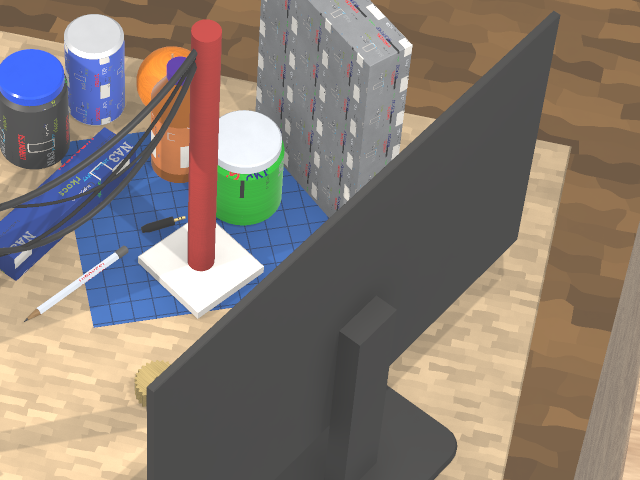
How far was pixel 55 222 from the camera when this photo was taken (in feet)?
8.782

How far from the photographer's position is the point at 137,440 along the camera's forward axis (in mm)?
2562

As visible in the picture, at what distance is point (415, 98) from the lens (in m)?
3.942

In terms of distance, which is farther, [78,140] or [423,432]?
[78,140]

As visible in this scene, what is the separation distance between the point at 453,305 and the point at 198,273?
27.7 cm

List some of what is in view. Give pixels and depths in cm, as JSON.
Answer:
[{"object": "can", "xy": [95, 69], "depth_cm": 273.0}, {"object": "jar", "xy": [33, 109], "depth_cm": 268.2}]

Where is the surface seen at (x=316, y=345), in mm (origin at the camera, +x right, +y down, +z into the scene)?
(-3, 97, 2293)

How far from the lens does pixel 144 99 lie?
9.154 ft

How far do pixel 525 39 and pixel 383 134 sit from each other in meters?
0.336

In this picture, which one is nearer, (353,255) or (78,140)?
(353,255)

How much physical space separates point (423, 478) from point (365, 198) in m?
0.458

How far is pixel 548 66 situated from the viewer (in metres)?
2.377

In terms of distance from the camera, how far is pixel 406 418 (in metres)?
2.584

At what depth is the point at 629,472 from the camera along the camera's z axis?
2.084m

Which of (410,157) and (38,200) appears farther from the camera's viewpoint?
(38,200)

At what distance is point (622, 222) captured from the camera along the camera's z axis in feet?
12.513

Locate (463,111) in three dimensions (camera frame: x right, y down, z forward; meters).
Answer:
(0.130, -0.117, 2.260)

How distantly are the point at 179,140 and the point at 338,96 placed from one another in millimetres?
215
